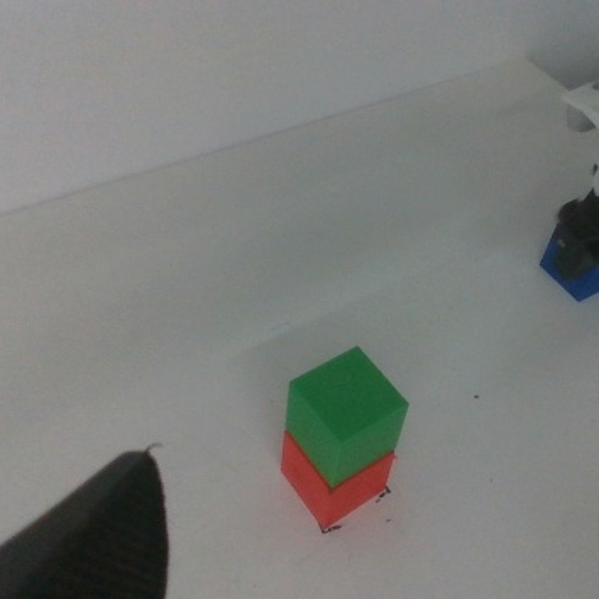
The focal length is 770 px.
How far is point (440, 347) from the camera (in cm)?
60.9
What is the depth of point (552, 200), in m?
0.751
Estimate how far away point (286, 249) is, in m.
0.670
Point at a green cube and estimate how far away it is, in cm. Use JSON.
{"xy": [347, 405], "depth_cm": 43.1}
